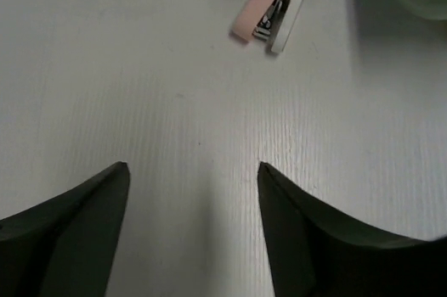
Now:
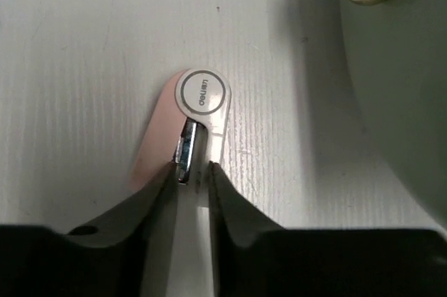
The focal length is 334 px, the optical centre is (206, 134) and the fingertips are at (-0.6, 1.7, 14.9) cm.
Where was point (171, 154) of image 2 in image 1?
[263, 12]
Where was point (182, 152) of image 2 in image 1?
[268, 15]
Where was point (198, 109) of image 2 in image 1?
out of view
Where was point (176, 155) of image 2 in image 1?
[266, 17]
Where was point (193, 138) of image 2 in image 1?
[277, 7]
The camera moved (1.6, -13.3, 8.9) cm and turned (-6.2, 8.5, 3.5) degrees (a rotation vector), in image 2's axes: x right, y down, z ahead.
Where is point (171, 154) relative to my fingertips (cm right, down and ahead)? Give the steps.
In image 1: (263, 12)
Lens distortion: small
With the camera's turn undone = (263, 12) rotated by (6.2, -8.5, -3.5) degrees = (205, -31)
Shift in y = -31 - 154 = -185 px
Pixels from centre = -31 - 134 = -165 px
Depth = (focal length * move down - pixels from centre * move ahead) / shift = (334 * (-13.3) - (-165) * 8.9) / (-185) = (-4442.2 - (-1468.5)) / (-185) = -2973.7 / (-185) = 16.1 cm
Right of the camera = (x - centre x) * depth / focal length = (171 - 206) * 16.1 / 334 = -1.7 cm
Down from the camera = (y - centre y) * depth / focal length = (154 - 134) * 16.1 / 334 = 1.0 cm
Offset = (right, down, depth) - fingertips = (-1.7, 1.0, 16.1) - (-0.6, 1.7, 14.9) = (-1.1, -0.7, 1.2) cm
Between the fingers? maybe
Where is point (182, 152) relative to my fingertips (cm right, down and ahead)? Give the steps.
In image 1: (268, 15)
Lens distortion: small
With the camera's turn undone = (268, 15) rotated by (6.2, -8.5, -3.5) degrees = (211, -28)
Shift in y = -28 - 152 = -180 px
Pixels from centre = -28 - 134 = -162 px
Depth = (focal length * move down - pixels from centre * move ahead) / shift = (334 * (-13.3) - (-162) * 8.9) / (-180) = (-4442.2 - (-1441.8)) / (-180) = -3000.4 / (-180) = 16.7 cm
Right of the camera = (x - centre x) * depth / focal length = (182 - 206) * 16.7 / 334 = -1.2 cm
Down from the camera = (y - centre y) * depth / focal length = (152 - 134) * 16.7 / 334 = 0.9 cm
Offset = (right, down, depth) - fingertips = (-1.2, 0.9, 16.7) - (-0.6, 1.7, 14.9) = (-0.6, -0.8, 1.8) cm
Between the fingers? no
